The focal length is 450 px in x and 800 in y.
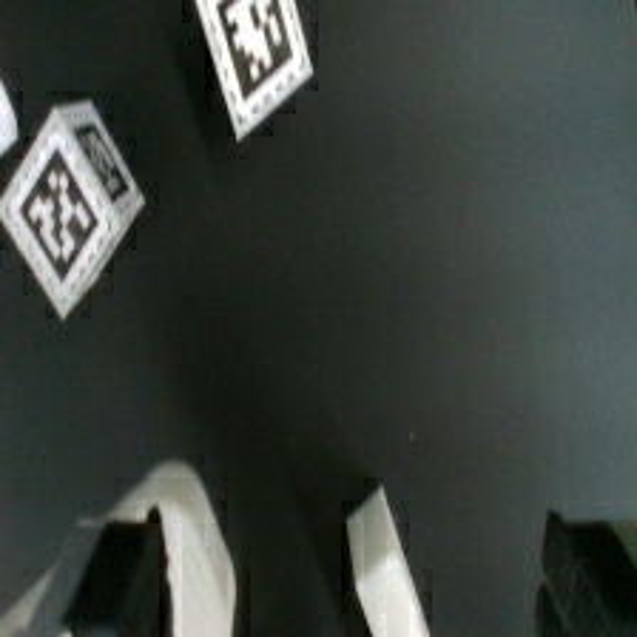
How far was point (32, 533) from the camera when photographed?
212 millimetres

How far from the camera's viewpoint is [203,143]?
0.627ft

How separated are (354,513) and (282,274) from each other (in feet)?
0.254

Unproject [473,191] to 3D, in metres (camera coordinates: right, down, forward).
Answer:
(0.068, -0.031, 0.204)

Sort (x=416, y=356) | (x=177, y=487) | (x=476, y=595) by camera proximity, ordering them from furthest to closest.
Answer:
1. (x=476, y=595)
2. (x=416, y=356)
3. (x=177, y=487)

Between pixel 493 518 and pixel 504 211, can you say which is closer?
pixel 504 211

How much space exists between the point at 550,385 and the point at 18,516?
10.14 inches

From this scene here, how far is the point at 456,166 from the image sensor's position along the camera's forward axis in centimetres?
20.2

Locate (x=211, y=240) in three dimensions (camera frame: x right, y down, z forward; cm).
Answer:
(-4.9, -1.8, 19.8)

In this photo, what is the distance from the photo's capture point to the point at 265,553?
0.225 meters

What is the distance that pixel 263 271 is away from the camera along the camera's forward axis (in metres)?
0.202

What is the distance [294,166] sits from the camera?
196 millimetres

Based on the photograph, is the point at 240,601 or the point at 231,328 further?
the point at 240,601

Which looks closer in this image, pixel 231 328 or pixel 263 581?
pixel 231 328

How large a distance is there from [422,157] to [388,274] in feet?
0.108

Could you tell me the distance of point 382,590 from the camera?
199 millimetres

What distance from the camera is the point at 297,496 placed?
221 mm

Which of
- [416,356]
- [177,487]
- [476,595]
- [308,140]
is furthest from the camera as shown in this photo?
[476,595]

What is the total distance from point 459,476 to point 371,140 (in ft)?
0.346

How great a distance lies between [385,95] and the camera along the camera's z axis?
194 mm

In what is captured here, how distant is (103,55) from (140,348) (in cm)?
7.1

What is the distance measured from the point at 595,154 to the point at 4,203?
243 millimetres

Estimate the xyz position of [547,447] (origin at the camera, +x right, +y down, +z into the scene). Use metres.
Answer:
(0.114, 0.038, 0.229)
